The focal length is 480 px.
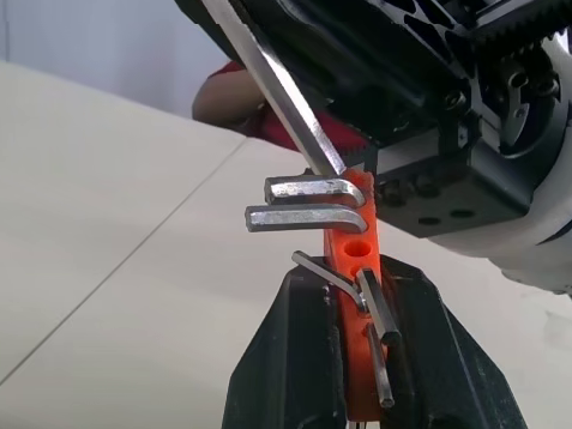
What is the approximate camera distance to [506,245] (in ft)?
0.428

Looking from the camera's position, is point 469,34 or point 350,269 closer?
point 350,269

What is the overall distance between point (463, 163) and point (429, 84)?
1.8 centimetres

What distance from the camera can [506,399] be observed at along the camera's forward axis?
0.199ft

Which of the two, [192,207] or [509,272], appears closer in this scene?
[509,272]

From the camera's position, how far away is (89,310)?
0.277 metres

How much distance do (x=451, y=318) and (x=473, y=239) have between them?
6.9 centimetres

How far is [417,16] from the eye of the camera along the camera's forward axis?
0.091m

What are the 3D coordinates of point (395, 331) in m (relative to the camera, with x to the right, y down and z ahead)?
(0.015, 0.017, 0.066)

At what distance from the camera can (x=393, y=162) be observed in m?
0.112

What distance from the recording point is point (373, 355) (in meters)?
0.067

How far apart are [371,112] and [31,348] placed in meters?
0.224

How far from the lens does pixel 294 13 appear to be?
7.8 centimetres

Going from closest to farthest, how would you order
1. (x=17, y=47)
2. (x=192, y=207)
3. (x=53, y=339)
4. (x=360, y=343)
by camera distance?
(x=360, y=343) < (x=53, y=339) < (x=192, y=207) < (x=17, y=47)

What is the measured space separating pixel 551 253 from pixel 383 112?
86mm

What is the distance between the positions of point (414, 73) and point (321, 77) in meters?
0.018

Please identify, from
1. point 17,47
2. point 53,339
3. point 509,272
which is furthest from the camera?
point 17,47

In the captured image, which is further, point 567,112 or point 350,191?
point 567,112

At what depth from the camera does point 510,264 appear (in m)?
0.160

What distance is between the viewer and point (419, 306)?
72 mm

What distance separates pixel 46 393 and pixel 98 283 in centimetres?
8.9

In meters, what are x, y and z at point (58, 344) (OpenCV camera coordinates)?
(-0.120, 0.069, 0.250)

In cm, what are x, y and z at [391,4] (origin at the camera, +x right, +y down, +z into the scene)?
(2.0, -4.0, 9.2)
